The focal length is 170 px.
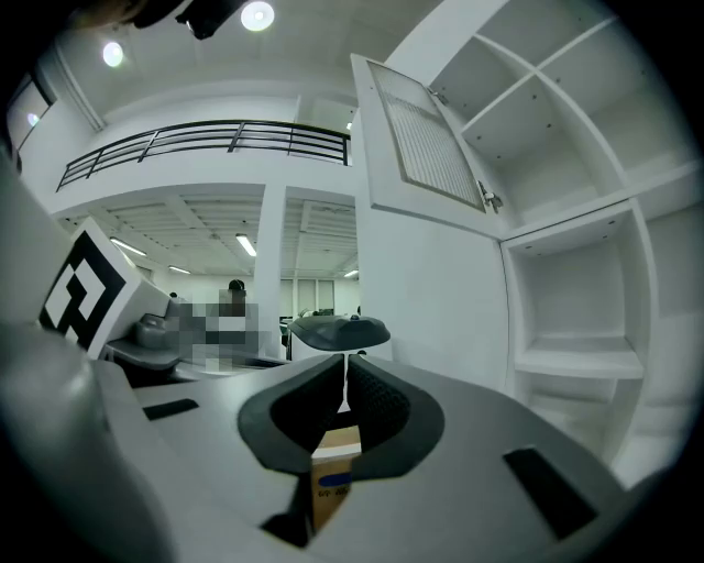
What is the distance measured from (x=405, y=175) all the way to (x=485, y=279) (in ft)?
1.741

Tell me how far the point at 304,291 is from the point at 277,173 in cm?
343.1

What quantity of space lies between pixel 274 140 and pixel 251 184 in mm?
964

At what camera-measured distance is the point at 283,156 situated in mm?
1558

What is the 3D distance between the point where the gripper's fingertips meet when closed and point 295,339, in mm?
777

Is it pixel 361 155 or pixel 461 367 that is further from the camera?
pixel 361 155

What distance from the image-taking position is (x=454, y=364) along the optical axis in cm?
58.4

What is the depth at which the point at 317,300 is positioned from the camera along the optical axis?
4.572m

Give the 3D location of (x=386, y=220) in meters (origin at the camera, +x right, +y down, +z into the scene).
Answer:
(0.270, -0.407, 1.164)

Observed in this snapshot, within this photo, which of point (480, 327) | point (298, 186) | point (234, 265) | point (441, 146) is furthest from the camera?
point (234, 265)

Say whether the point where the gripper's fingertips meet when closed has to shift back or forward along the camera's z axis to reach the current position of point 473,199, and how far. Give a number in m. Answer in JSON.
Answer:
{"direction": "forward", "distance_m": 0.147}

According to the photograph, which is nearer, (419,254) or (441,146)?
(441,146)

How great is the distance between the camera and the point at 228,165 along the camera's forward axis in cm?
133.9

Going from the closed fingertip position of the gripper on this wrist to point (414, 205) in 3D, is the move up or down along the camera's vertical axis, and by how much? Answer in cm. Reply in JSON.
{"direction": "up", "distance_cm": 14.4}

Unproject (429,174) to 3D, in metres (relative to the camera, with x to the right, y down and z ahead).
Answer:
(0.125, -0.159, 0.222)

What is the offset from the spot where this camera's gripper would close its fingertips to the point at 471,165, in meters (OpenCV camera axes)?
(0.284, -0.306, 0.181)

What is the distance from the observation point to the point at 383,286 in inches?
47.25

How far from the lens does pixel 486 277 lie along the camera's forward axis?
49.8cm

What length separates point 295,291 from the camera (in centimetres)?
448.6

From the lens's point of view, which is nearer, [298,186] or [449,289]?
[449,289]

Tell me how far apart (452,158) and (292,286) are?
15.595 feet

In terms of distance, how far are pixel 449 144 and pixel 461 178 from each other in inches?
4.11

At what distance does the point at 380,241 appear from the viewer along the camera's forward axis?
126.4cm

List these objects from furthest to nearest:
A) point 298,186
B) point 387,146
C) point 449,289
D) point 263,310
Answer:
1. point 298,186
2. point 263,310
3. point 449,289
4. point 387,146

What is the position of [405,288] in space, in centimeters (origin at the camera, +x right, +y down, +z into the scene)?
(32.9, 7.3, 95.3)

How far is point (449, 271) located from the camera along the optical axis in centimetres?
65.9

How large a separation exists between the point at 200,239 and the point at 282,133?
99.72 inches
